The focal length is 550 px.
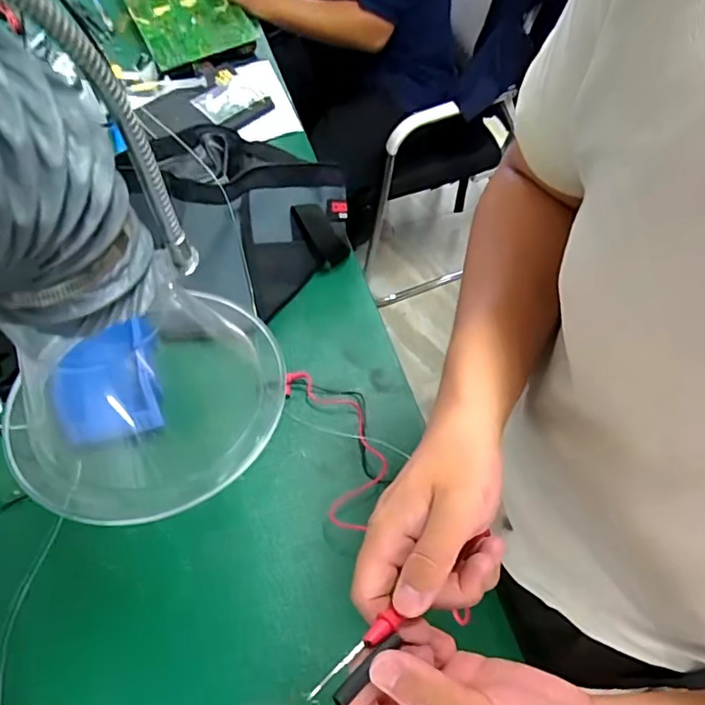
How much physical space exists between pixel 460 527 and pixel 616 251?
0.16 metres

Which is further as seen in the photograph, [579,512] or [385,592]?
[579,512]

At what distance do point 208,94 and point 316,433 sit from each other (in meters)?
0.70

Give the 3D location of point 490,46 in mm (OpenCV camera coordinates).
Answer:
(306, -656, 1304)

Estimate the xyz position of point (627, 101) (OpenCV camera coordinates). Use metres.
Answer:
(0.119, -0.105, 0.251)

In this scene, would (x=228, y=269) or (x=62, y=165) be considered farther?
(x=228, y=269)

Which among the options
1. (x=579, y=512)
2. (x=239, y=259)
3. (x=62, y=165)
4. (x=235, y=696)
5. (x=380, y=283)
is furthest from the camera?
(x=380, y=283)

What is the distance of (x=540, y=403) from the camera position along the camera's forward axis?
1.220ft

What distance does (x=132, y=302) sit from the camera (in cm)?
32.4

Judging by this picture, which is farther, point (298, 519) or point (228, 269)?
point (228, 269)

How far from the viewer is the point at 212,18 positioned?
3.745ft

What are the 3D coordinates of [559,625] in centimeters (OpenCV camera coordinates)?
(20.2, 26.7, 49.7)

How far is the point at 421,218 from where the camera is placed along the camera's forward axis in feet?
6.86

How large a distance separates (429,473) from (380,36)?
1.21 m

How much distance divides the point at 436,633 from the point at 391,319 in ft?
4.91

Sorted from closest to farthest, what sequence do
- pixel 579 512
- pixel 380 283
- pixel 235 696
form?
pixel 579 512 → pixel 235 696 → pixel 380 283

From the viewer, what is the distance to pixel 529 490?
38.4cm

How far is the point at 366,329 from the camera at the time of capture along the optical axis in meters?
0.82

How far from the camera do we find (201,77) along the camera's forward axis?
1082 mm

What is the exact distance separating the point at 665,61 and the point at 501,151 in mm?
1392

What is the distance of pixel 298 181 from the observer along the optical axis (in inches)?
33.02

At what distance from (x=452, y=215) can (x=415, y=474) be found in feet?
5.70

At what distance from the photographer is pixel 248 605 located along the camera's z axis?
2.041ft
